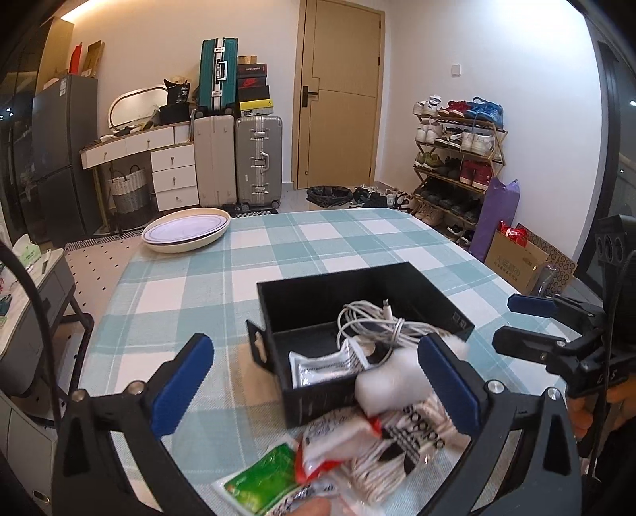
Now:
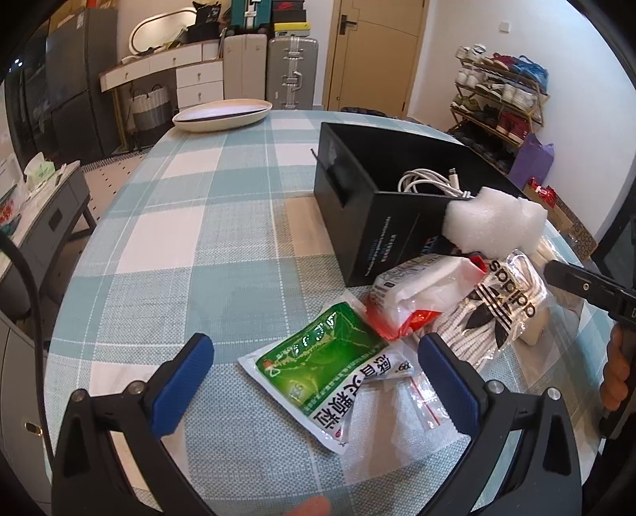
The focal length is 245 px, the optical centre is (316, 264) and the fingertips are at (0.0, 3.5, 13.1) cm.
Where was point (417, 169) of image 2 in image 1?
[353, 302]
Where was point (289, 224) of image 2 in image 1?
[241, 373]
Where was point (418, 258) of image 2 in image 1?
[337, 411]
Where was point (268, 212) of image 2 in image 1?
[224, 360]
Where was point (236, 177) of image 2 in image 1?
[197, 318]
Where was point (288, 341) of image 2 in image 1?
[243, 472]
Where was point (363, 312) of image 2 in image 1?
[296, 453]
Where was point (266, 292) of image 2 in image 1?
[226, 435]
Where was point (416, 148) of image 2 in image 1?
[350, 282]
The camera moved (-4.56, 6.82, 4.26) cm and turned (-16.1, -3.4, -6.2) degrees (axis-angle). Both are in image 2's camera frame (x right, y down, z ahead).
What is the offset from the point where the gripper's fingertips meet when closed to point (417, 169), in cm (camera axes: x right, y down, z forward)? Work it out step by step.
Match in image 1: (353, 302)
Lens distortion: too large to triangulate
Depth ≈ 21.7 cm
Right of the camera ≈ 10.1 cm
Down from the camera ≈ -9.5 cm
Offset = (right, down, depth) - fingertips = (10.1, -9.5, 21.7) - (0.0, 3.5, 13.1) = (10.1, -13.0, 8.6) cm
Between the fingers? no
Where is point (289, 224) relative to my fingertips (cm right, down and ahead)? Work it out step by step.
Match in image 1: (241, 373)
Lens distortion: too large to triangulate
Depth ≈ 20.0 cm
Right of the camera = (x - centre x) · depth / focal length = (289 - 316) · 20.0 / 245 = -2.2 cm
Down from the camera = (y - centre y) · depth / focal length = (224 - 264) · 20.0 / 245 = -3.3 cm
Offset = (right, down, depth) - fingertips = (-2.2, -3.3, 20.0) - (0.0, 3.5, 13.1) = (-2.2, -6.8, 6.9) cm
Between the fingers? no
